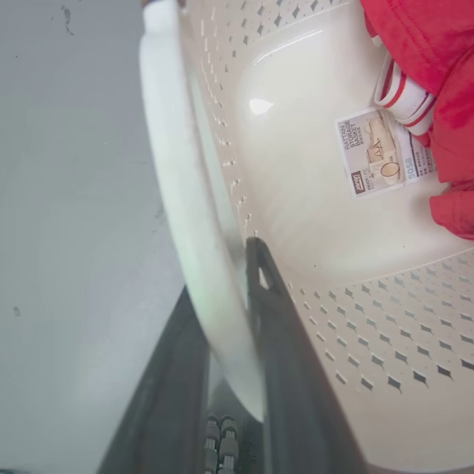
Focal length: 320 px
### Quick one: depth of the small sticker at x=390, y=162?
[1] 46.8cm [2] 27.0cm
[2] 27.0cm

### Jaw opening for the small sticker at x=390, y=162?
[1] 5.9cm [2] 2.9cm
[1] 5.9cm

